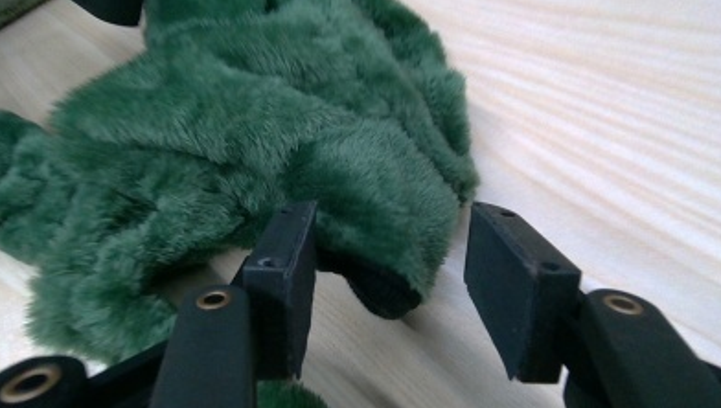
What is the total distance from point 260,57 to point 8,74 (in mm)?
221

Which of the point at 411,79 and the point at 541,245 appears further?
the point at 411,79

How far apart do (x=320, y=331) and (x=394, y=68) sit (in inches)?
4.01

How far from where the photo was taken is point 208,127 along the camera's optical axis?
13.2cm

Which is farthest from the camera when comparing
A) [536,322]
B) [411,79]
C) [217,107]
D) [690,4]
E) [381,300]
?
[690,4]

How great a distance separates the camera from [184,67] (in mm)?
136

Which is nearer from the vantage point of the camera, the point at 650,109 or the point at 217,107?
the point at 217,107

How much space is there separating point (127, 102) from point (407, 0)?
0.557 ft

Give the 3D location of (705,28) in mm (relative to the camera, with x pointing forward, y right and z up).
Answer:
(190, 162, 83)

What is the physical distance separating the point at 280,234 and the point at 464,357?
8.8cm

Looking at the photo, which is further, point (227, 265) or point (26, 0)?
point (26, 0)

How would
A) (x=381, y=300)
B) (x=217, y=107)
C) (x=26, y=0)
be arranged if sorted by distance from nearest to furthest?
(x=381, y=300) → (x=217, y=107) → (x=26, y=0)

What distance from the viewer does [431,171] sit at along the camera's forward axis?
0.424 feet

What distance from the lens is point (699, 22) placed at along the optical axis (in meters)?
0.192

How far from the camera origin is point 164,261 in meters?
0.140

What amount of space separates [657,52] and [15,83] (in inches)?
14.30

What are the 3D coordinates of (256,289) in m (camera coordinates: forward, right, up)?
(0.070, -0.018, -0.015)

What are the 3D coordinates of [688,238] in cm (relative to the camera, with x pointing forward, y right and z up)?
(14.6, 11.8, -1.2)

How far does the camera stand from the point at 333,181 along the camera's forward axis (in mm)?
113

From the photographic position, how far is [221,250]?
16.4 cm

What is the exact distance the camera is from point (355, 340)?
144mm

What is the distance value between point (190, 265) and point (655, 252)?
177 millimetres

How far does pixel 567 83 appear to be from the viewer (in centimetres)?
18.7
